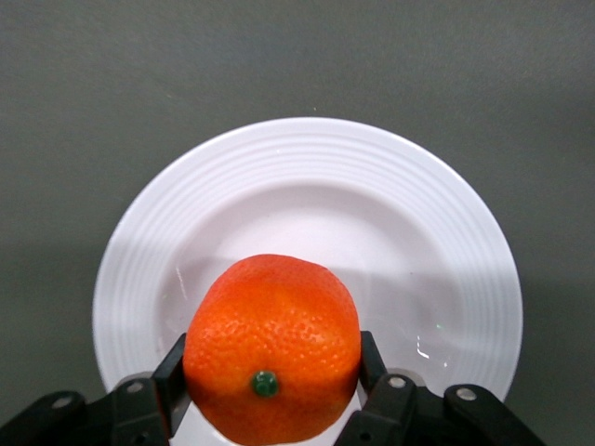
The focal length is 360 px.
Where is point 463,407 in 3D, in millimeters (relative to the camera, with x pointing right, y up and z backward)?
(45, -50, -98)

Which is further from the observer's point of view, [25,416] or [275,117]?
[275,117]

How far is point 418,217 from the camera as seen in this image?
189mm

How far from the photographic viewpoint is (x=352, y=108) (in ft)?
0.665

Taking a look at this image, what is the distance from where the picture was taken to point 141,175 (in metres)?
0.212

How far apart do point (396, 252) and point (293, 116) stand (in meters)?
0.096

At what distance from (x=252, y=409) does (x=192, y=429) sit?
0.393ft

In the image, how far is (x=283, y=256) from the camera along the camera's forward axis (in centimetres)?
15.5

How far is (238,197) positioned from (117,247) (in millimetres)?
67

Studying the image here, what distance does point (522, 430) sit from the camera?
3.51 inches

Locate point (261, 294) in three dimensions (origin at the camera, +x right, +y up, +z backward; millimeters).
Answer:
(-13, -23, -125)

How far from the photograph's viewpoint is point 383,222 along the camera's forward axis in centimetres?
19.6

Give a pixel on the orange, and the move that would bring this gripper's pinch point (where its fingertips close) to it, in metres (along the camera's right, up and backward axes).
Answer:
(271, 348), offset (0.001, 0.023, 0.047)

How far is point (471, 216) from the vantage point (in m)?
0.186

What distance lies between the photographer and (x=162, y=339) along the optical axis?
20.1 cm

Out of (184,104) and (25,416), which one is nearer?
(25,416)

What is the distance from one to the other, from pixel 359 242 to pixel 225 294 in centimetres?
9.6

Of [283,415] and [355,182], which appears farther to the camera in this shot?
[355,182]
